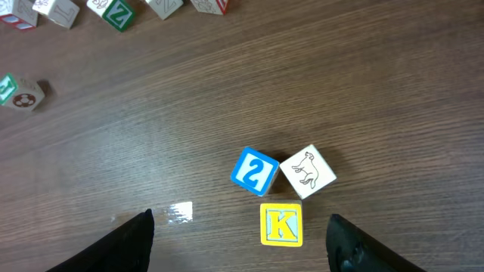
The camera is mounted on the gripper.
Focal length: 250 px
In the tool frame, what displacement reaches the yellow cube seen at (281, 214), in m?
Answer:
0.029 to the right; 0.051 down; 0.062 forward
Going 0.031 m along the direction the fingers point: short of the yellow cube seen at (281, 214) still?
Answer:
yes
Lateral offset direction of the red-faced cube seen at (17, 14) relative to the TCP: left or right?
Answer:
left
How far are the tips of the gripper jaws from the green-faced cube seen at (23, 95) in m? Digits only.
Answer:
0.321
